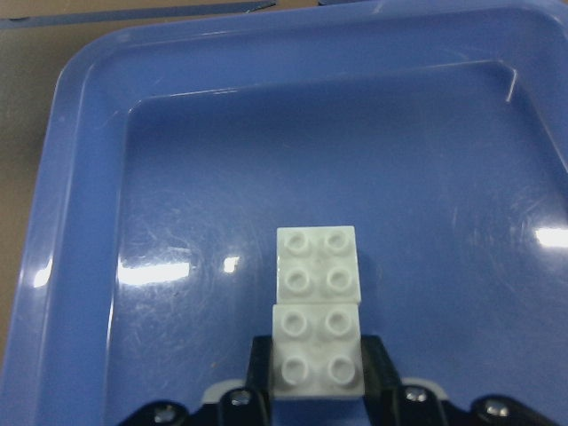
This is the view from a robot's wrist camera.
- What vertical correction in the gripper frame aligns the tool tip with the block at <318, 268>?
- 1.4 in up
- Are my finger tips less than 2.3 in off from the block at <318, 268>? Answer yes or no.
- Yes
